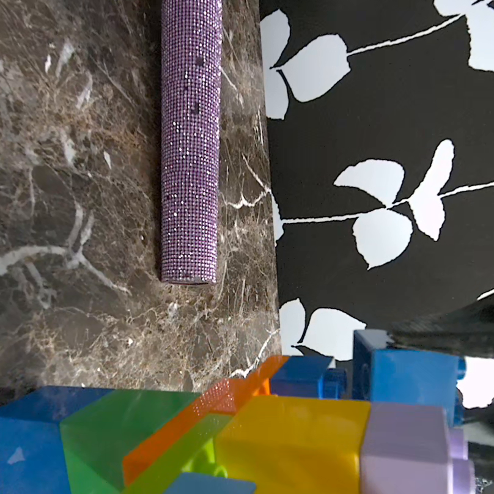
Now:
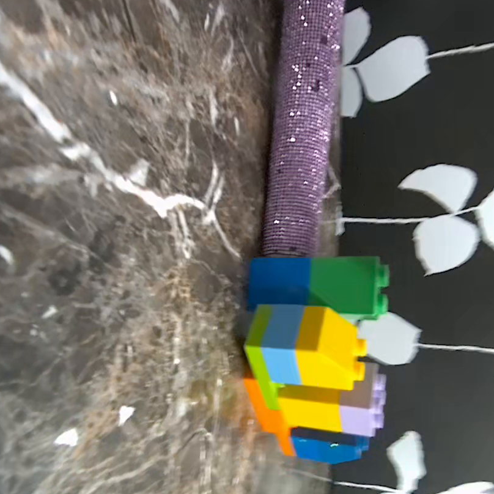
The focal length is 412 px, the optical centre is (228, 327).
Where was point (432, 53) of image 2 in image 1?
[351, 50]
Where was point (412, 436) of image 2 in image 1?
hidden
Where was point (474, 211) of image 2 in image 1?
[406, 202]
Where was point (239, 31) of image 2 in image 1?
[100, 64]
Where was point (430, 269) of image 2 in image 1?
[372, 263]
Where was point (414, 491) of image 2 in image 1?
hidden
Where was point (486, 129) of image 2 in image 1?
[409, 121]
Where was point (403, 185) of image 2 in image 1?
[337, 183]
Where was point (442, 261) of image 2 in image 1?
[382, 254]
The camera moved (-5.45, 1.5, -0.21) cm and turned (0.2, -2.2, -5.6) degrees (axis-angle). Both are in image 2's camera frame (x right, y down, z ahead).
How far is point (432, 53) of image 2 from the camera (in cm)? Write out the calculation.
In image 1: (351, 50)
Lens distortion: small, but non-square pixels can throw off triangulation
Estimated depth ~ 56.8 cm
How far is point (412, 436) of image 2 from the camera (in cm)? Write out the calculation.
In image 1: hidden, so can't triangulate
Estimated depth ~ 63.0 cm
